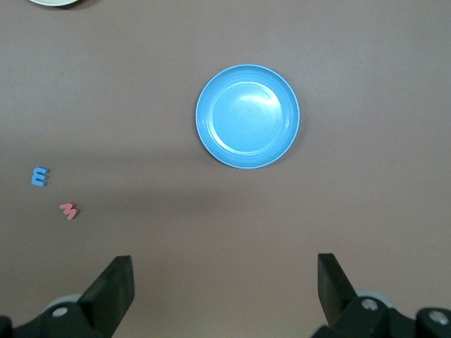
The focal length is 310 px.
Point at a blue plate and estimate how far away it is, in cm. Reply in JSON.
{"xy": [248, 109], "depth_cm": 61.1}
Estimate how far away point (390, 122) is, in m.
0.62
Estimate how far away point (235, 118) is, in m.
0.61
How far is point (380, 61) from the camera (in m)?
0.61
